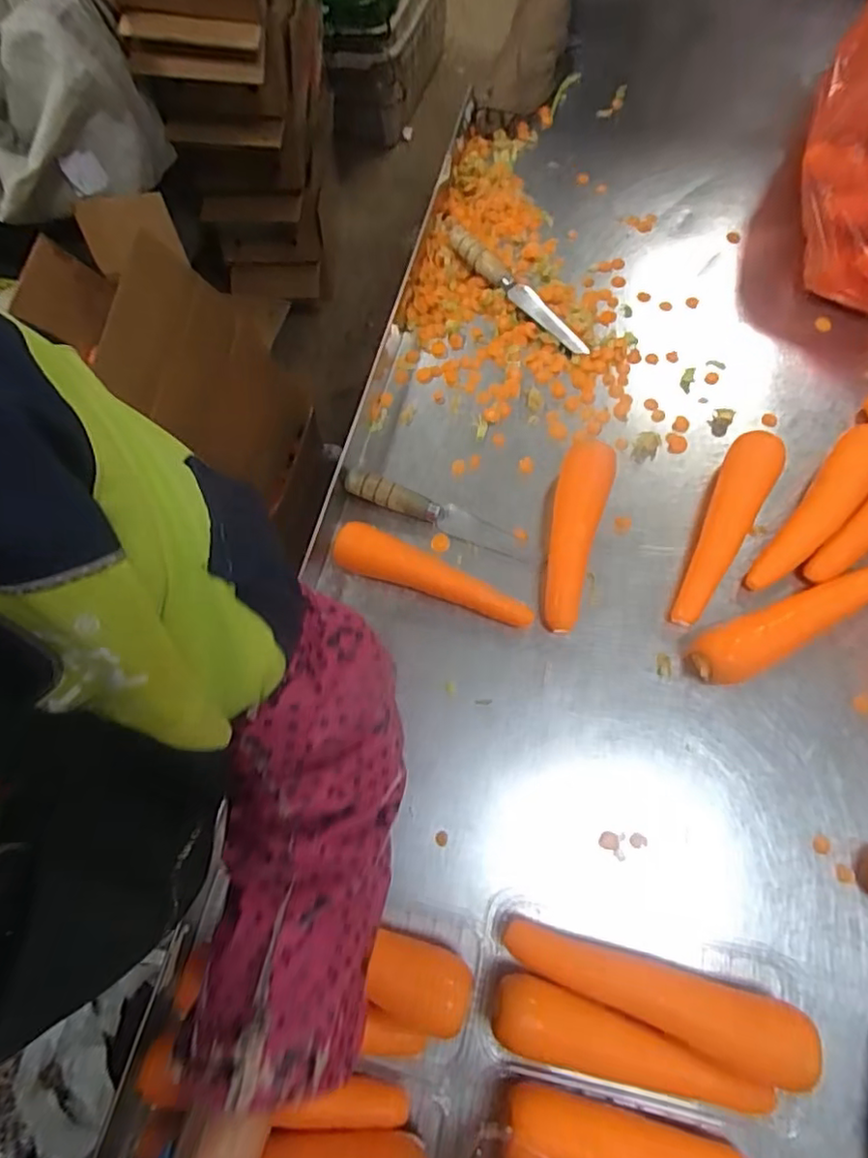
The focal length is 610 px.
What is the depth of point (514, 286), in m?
0.66
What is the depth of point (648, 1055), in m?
0.41
